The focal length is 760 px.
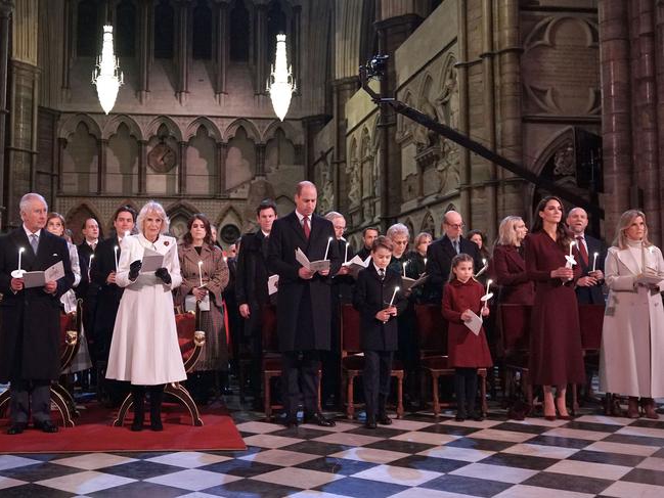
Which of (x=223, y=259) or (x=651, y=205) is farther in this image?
(x=651, y=205)

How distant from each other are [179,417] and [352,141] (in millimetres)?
19401

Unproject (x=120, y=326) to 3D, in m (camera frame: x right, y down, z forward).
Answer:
(-1.62, 0.59, 5.81)

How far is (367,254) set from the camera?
8.15 meters

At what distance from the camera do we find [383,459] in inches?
193

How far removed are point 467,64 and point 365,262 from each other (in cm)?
929

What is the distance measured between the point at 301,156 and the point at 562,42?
17.8 metres

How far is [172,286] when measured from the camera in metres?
5.91

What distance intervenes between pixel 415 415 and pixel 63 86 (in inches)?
1042

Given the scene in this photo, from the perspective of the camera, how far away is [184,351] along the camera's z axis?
255 inches

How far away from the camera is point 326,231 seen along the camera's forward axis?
21.4ft

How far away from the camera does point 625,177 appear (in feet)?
32.9

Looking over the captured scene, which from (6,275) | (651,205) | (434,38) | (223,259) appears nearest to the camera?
(6,275)

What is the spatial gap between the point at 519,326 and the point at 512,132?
7680 millimetres

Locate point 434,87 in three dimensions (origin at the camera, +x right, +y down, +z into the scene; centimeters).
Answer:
(231, -365, 1720)

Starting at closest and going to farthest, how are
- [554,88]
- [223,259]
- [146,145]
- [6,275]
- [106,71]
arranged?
[6,275] → [223,259] → [554,88] → [106,71] → [146,145]

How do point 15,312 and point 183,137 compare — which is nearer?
point 15,312

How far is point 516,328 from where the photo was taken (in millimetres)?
6978

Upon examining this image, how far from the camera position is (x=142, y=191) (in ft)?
98.7

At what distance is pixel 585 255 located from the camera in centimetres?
736

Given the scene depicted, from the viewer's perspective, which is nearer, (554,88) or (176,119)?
(554,88)

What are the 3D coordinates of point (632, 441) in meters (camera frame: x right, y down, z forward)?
(2.19, 1.40, 5.54)

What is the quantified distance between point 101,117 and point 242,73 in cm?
590
